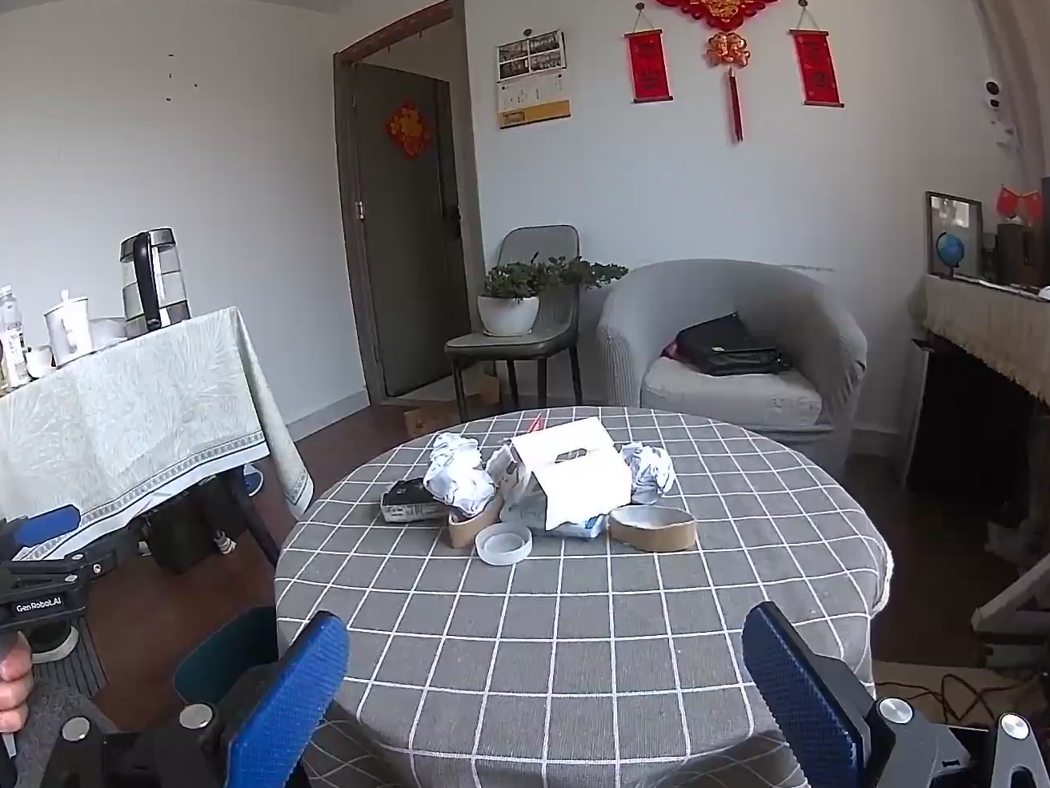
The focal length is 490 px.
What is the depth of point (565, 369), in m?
2.020
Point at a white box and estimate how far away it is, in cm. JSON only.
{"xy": [574, 473], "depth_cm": 34.5}
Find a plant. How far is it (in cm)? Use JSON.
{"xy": [518, 282], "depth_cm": 149.8}
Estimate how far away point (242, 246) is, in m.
1.756
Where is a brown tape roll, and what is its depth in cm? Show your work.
Location: (654, 527)
Opposite edges: (608, 527), (696, 530)
Apparent size = √((696 - 608)² + (530 - 527)²) = 88 px
Real size ≈ 6.2 cm
Distance = focal length · real size / apparent size = 490 · 6.2 / 88 = 34.5 cm
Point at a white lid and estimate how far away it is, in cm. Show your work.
Location: (503, 547)
Opposite edges: (474, 544), (532, 544)
Apparent size = 532 - 474 = 58 px
Real size ≈ 4.2 cm
Distance = focal length · real size / apparent size = 490 · 4.2 / 58 = 35.5 cm
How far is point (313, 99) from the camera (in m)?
1.806
